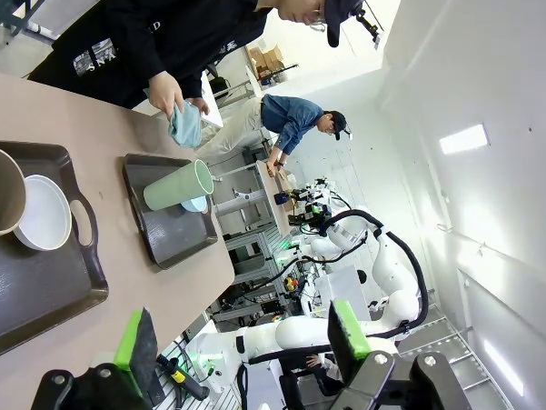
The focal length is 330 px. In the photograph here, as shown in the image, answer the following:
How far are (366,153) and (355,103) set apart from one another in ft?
2.892

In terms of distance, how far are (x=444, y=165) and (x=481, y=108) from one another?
1.247 meters

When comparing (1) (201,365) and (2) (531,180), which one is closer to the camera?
(1) (201,365)

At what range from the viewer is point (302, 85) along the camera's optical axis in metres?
4.836

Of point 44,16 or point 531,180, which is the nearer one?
point 44,16

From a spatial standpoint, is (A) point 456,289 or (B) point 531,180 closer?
(B) point 531,180

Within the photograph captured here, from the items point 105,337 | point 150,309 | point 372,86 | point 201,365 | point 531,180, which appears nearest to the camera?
point 105,337

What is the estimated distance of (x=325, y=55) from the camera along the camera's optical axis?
15.189 feet

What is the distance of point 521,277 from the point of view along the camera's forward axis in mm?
2560

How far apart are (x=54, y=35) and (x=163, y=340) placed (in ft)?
6.966

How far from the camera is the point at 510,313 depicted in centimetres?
285.9

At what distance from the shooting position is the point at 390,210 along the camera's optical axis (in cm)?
534.9

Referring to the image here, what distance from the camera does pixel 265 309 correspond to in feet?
8.314

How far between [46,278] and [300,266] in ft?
8.922

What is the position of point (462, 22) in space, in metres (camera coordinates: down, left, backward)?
(-1.640, -1.711, -2.297)

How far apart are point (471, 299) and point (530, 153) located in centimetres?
260.0

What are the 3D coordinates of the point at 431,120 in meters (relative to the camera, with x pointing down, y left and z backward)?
(-1.064, -2.002, -3.739)

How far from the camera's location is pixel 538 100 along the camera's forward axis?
1748 millimetres

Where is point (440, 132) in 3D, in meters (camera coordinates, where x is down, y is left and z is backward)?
(-0.890, -2.046, -3.625)

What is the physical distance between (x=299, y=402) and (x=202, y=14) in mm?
2591

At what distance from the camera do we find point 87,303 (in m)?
0.469

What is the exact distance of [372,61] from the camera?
4471 millimetres

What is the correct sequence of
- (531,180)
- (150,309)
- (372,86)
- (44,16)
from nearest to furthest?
(150,309) → (44,16) → (531,180) → (372,86)
